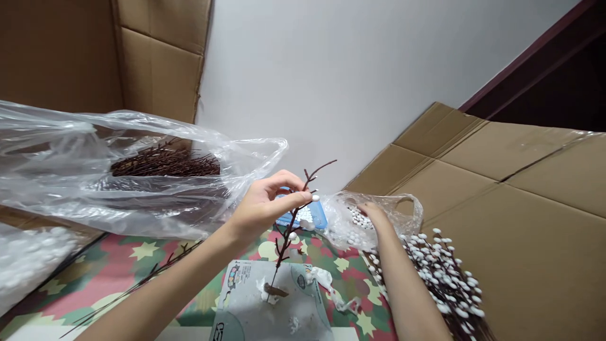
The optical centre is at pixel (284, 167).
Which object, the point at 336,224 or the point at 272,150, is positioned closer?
the point at 272,150

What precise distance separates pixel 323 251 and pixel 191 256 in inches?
15.57

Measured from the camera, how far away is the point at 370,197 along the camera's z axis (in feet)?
1.92

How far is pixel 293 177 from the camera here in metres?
0.18

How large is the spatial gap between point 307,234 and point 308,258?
0.271 feet

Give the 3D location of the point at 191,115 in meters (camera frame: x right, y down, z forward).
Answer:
(-0.261, -0.194, 0.414)

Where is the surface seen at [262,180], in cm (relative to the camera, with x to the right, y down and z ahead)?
(-2.7, 2.0, 17.5)

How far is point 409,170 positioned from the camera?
0.55m

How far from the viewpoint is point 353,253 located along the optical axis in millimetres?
449

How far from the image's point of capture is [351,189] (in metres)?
0.61

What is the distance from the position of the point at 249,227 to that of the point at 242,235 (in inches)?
0.67

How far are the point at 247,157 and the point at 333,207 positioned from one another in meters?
0.39

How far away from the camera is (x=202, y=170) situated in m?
0.41

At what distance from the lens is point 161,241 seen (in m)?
0.32

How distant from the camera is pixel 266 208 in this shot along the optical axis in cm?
13.8

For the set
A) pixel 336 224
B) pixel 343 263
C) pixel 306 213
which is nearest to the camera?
pixel 343 263

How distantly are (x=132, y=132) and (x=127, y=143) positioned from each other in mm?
57

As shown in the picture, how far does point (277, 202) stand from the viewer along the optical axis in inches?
5.50

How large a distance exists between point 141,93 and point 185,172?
0.28 meters

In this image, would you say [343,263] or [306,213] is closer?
[343,263]

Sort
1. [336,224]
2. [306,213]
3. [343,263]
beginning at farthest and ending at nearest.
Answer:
[306,213] → [336,224] → [343,263]

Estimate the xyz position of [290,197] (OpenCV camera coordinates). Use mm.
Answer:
(6, 38, 144)

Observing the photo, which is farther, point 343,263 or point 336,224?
point 336,224
